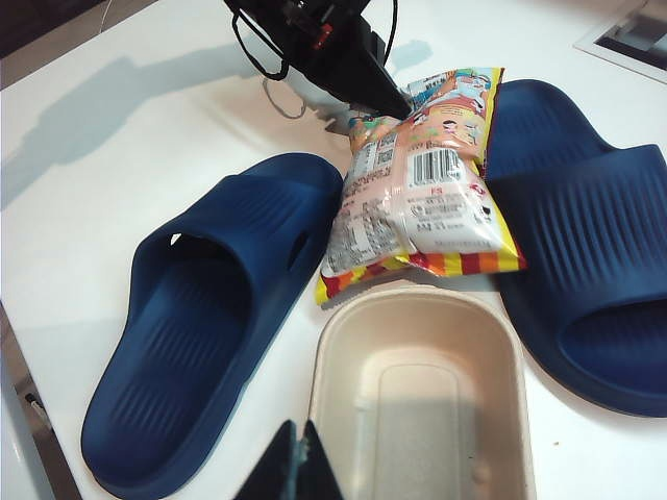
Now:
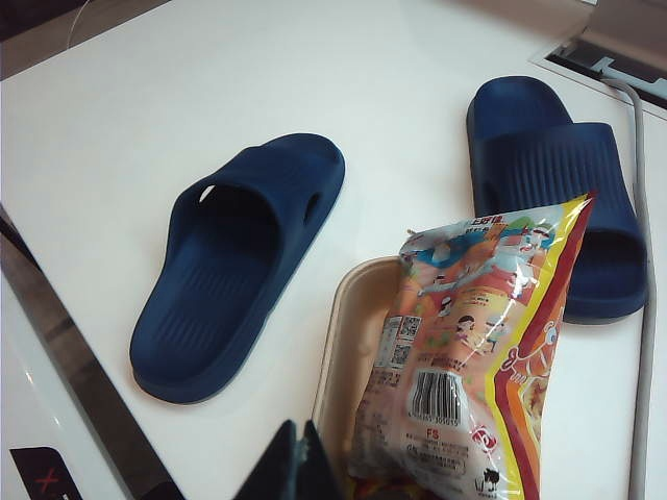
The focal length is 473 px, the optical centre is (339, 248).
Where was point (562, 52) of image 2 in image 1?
[617, 33]
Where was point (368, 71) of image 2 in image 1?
hidden
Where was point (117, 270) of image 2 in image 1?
[86, 322]
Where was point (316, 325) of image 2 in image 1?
[301, 399]
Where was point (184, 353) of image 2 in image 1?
[142, 440]
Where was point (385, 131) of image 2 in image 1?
hidden
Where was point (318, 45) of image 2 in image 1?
hidden
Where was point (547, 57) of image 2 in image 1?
[598, 41]
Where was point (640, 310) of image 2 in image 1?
out of view
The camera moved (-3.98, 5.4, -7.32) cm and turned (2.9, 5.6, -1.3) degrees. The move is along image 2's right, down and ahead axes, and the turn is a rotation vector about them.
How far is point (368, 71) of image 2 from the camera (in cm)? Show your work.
Same point in image 1: hidden, so can't triangulate
Depth ≈ 58.6 cm
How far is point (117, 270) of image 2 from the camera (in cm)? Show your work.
Same point in image 1: (86, 322)
Lens distortion: small
Corrected for the turn = (86, 322) rotated by (-2.9, -5.6, 1.3) degrees = (18, 345)
Parallax in x = 18 - 117 = -99 px
Pixels from centre = 18 - 339 = -321 px
Depth = (focal length * move right - pixels from centre * move ahead) / parallax = (473 * (-3.98) - (-321) * (-7.32)) / (-99) = (-1882.54 - 2349.72) / (-99) = -4232.26 / (-99) = 42.8 cm
